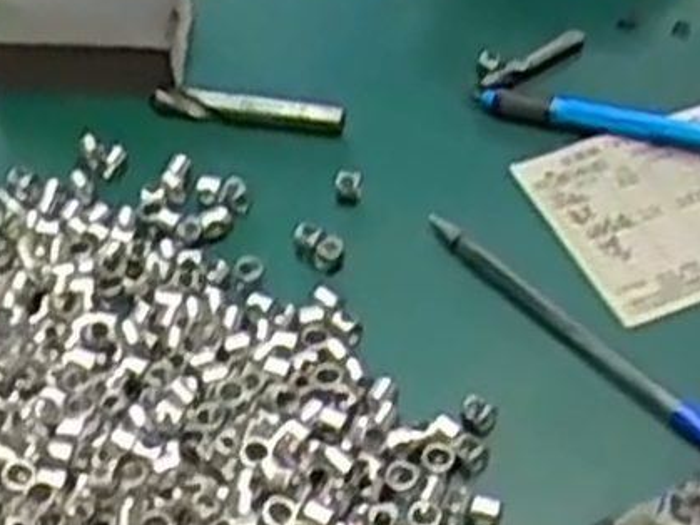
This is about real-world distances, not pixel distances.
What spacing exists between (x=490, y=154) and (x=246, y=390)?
0.512 ft

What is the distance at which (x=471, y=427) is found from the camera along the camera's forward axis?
0.438 meters

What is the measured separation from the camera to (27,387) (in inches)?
17.10

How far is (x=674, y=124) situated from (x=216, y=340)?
0.682ft

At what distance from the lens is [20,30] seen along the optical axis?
1.865 feet

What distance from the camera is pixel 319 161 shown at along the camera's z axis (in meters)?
0.540

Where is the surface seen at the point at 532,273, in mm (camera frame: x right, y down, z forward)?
(66, 4, 481)

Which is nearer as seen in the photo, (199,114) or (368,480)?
(368,480)

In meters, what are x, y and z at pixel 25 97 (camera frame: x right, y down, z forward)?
(-0.135, -0.069, 0.557)

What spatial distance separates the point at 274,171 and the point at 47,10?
12.6 centimetres

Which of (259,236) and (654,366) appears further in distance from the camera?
(259,236)

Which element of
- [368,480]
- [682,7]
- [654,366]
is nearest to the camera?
[368,480]

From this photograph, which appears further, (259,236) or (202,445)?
(259,236)

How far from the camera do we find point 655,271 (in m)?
0.484

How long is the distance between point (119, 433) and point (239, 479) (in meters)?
0.042

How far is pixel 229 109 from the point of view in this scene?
550 mm

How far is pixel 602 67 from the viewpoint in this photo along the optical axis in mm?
617

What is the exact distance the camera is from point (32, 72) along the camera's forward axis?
558 mm

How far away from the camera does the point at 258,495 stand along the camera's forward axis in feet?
1.314

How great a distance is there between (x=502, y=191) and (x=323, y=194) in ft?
0.230

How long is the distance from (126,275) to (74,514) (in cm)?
11.2

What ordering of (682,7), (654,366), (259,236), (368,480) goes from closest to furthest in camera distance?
(368,480) < (654,366) < (259,236) < (682,7)

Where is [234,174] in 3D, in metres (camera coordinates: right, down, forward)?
(-0.045, -0.034, 0.516)
